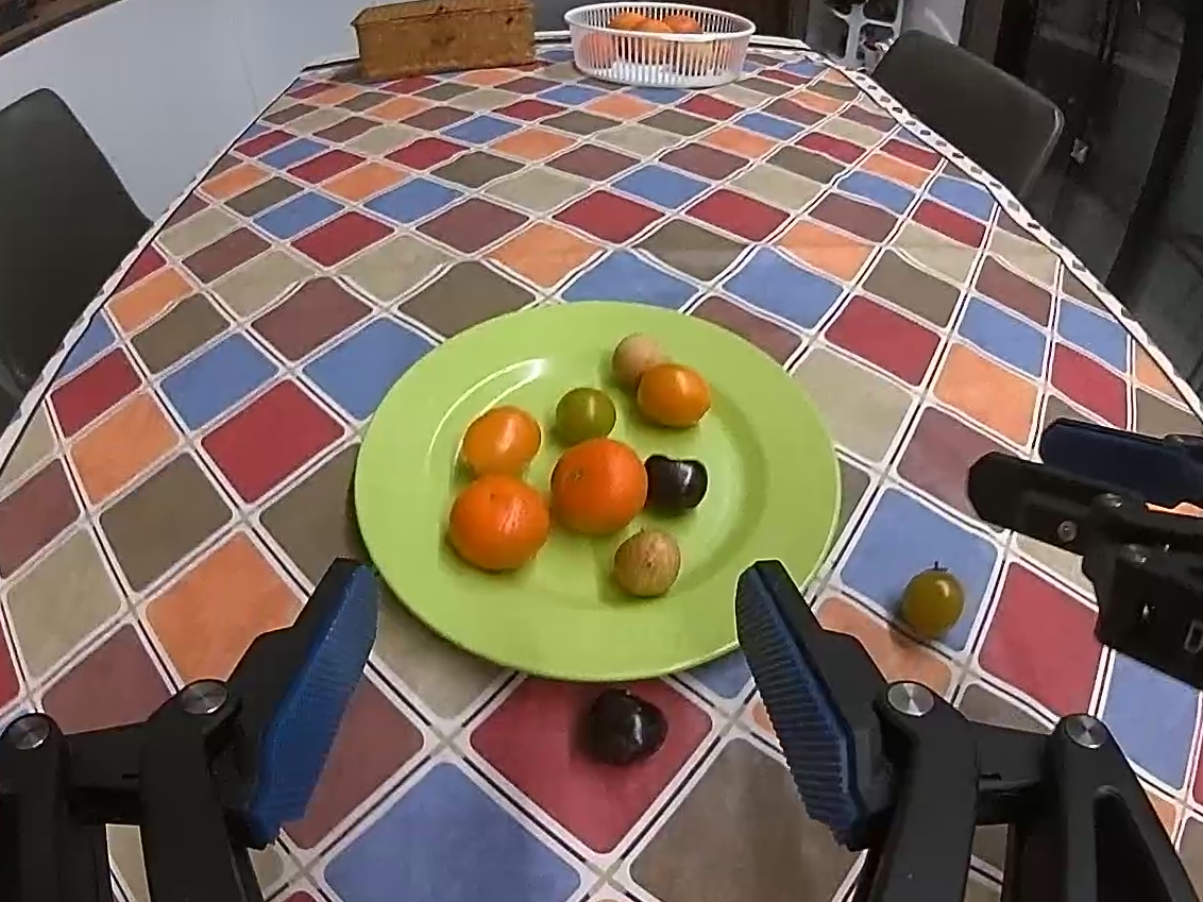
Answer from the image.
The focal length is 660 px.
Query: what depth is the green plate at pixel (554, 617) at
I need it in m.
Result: 0.242 meters
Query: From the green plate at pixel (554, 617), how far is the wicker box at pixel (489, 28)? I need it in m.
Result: 0.832 meters
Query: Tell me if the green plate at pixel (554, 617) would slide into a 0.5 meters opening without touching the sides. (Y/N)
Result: Y
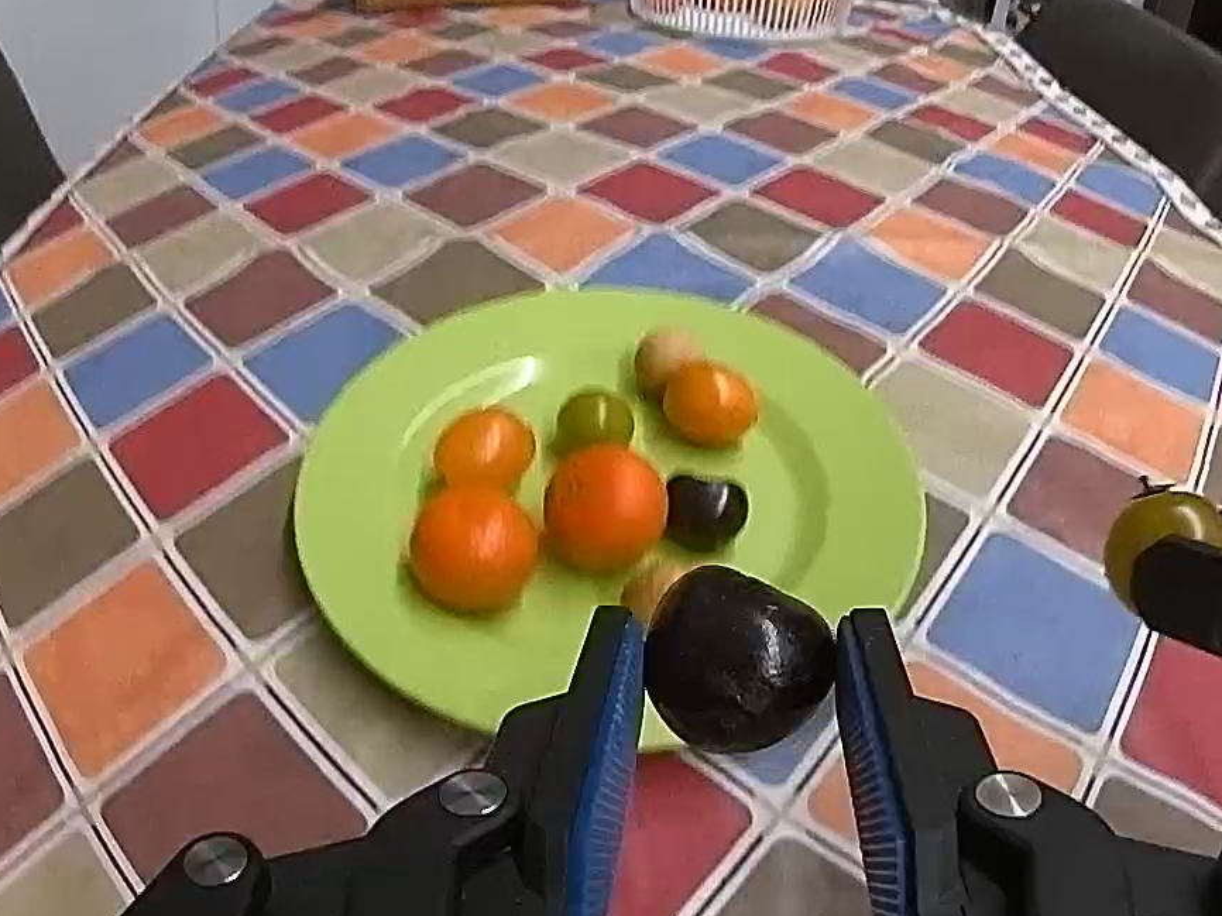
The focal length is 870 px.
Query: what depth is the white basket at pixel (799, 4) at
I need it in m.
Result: 0.816 meters
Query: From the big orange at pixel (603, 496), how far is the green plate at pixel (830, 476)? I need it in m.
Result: 0.092 meters
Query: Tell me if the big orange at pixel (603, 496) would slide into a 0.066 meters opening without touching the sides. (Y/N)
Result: Y
